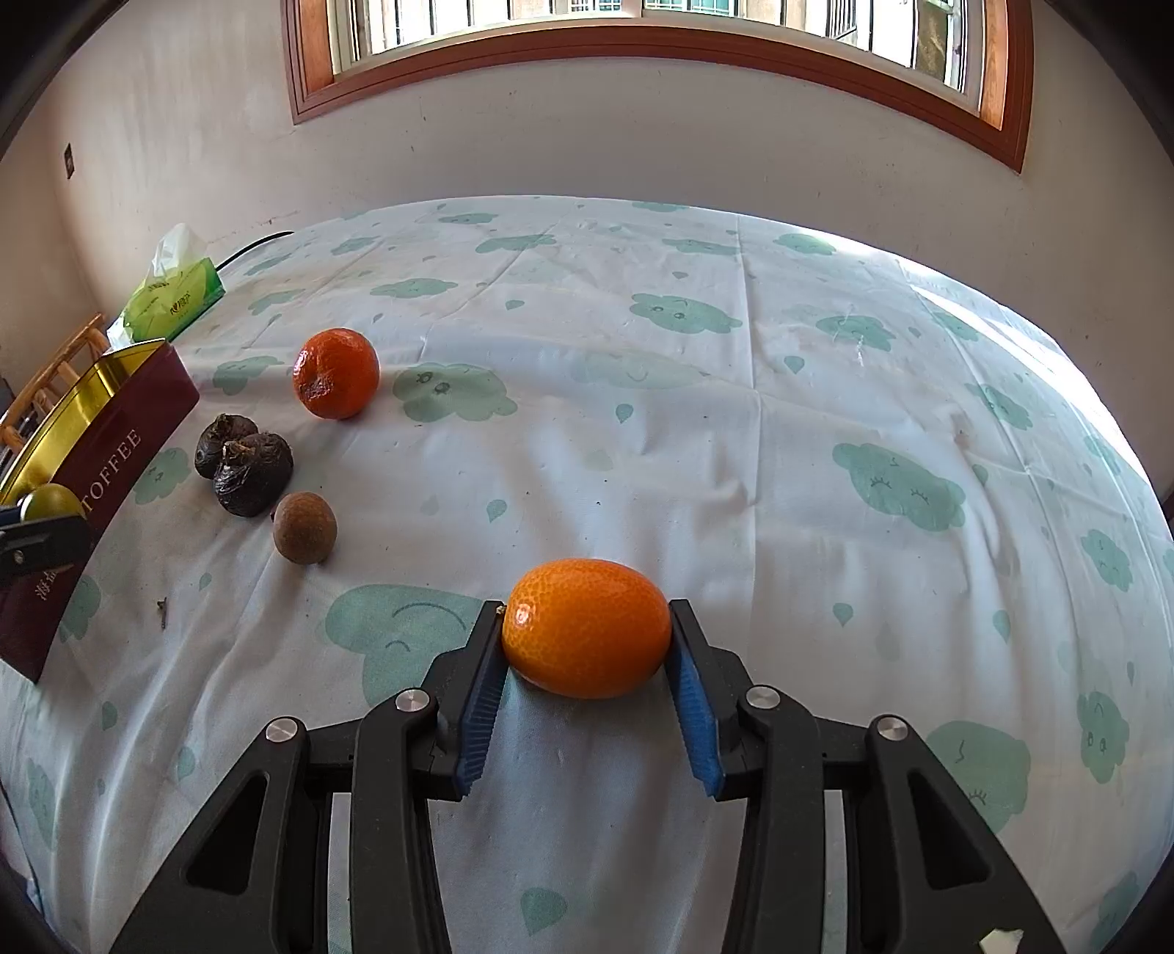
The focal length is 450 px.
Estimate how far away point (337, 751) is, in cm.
6.6
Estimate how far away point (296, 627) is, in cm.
12.6
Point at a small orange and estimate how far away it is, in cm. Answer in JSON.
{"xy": [585, 630], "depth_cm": 9.6}
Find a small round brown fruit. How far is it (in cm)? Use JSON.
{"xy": [303, 518], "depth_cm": 13.1}
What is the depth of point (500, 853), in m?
0.09
